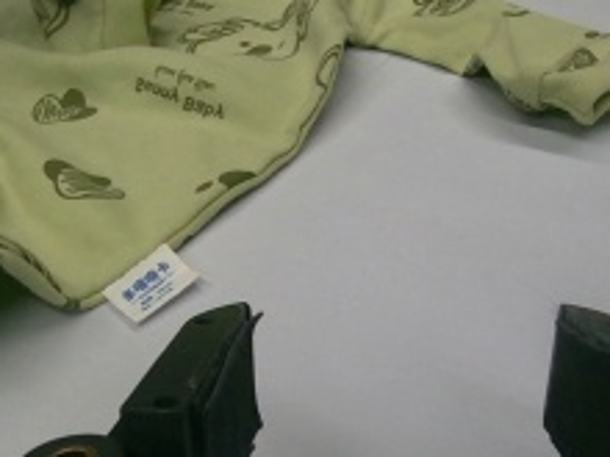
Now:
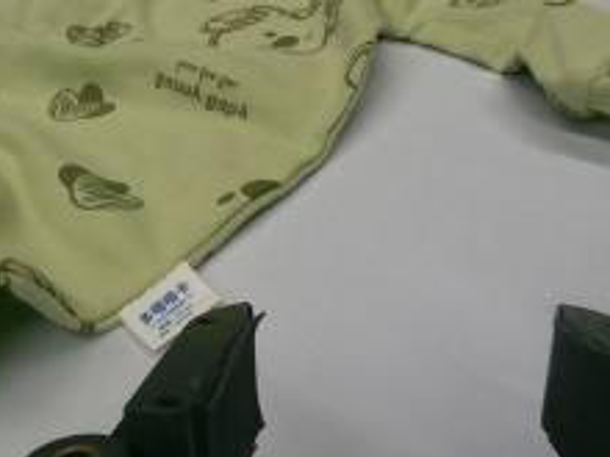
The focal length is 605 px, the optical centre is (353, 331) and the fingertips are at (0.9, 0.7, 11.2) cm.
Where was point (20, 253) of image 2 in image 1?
[8, 233]
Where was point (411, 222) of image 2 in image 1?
[380, 208]
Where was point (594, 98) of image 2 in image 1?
[546, 92]
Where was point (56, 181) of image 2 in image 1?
[41, 174]
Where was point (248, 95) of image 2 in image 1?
[223, 96]
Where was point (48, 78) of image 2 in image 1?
[32, 84]
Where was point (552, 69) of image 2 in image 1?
[507, 67]
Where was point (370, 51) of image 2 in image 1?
[338, 54]
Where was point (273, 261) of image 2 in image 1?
[252, 246]
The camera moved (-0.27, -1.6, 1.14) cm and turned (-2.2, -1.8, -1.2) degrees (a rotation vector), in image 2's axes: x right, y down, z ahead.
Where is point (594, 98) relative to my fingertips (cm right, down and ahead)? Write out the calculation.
Same point in image 1: (546, 92)
Lens distortion: small
Corrected for the turn = (546, 92) rotated by (2.2, 1.8, 1.2) degrees = (576, 66)
Parallax in y = 66 - 98 = -32 px
Pixels from centre = 66 - 331 = -265 px
Depth = (focal length × move down - pixels from centre × move ahead) / parallax = (605 × (-1.6) - (-265) × 1.14) / (-32) = (-968 - (-302.1)) / (-32) = -665.9 / (-32) = 20.8 cm
Right of the camera = (x - centre x) × depth / focal length = (594 - 353) × 20.8 / 605 = 8.3 cm
Down from the camera = (y - centre y) × depth / focal length = (98 - 331) × 20.8 / 605 = -8.0 cm
From the fingertips = (right, down, depth) - fingertips = (8.3, -8.0, 20.8) - (0.9, 0.7, 11.2) = (7.4, -8.7, 9.6) cm
If I closed now, would that point be between the fingertips? no
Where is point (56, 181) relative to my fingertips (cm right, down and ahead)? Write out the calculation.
Same point in image 1: (41, 174)
Lens distortion: small
Corrected for the turn = (41, 174) rotated by (2.2, 1.8, 1.2) degrees = (65, 145)
Parallax in y = 145 - 181 = -36 px
Pixels from centre = 145 - 331 = -186 px
Depth = (focal length × move down - pixels from centre × move ahead) / parallax = (605 × (-1.6) - (-186) × 1.14) / (-36) = (-968 - (-212.04)) / (-36) = -755.96 / (-36) = 21.0 cm
Right of the camera = (x - centre x) × depth / focal length = (56 - 353) × 21.0 / 605 = -10.3 cm
Down from the camera = (y - centre y) × depth / focal length = (181 - 331) × 21.0 / 605 = -5.2 cm
From the fingertips = (right, down, depth) - fingertips = (-10.3, -5.2, 21.0) - (0.9, 0.7, 11.2) = (-11.2, -5.9, 9.8) cm
If I closed now, would that point be between the fingertips? no
